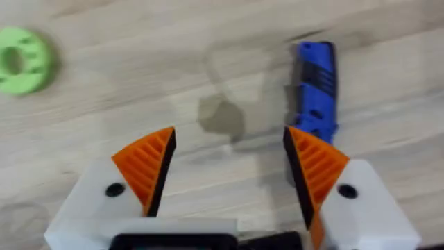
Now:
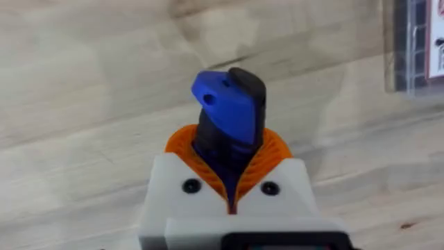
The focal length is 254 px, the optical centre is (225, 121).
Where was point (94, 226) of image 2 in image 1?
[179, 180]
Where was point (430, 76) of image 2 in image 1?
out of view
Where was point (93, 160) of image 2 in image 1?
[185, 119]
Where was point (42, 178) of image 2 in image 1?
[141, 135]
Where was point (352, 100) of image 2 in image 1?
[417, 68]
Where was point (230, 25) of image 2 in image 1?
[311, 1]
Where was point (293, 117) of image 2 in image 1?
[363, 83]
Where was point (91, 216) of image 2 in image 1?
[178, 171]
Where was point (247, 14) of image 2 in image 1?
out of view
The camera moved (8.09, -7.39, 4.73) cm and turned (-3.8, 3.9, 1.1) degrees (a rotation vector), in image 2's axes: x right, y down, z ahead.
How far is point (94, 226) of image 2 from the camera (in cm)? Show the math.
Match in image 1: (179, 180)
Lens distortion: small
Corrected for the turn = (179, 180) rotated by (3.8, -3.9, -1.1) degrees = (163, 164)
Parallax in x = 163 - 94 = 69 px
Pixels from centre = 163 - 225 = -62 px
Depth = (focal length * move right - pixels from centre * move ahead) / parallax = (254 * 8.09 - (-62) * 4.73) / 69 = (2054.86 - (-293.26)) / 69 = 2348.12 / 69 = 34.0 cm
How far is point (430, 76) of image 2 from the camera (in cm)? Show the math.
Match in image 1: out of view, so can't triangulate
Depth: about 26.2 cm
